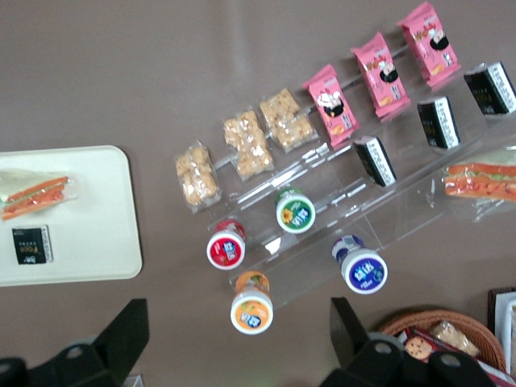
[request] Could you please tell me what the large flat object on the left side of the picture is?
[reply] A white tray
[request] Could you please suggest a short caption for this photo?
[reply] Robot gripper above assorted packaged snacks
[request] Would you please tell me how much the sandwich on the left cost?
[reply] I'm afraid the sandwich's price can't be told from the photo.
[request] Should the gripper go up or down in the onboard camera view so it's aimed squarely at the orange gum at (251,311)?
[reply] down
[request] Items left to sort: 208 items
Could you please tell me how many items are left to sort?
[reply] 208 items
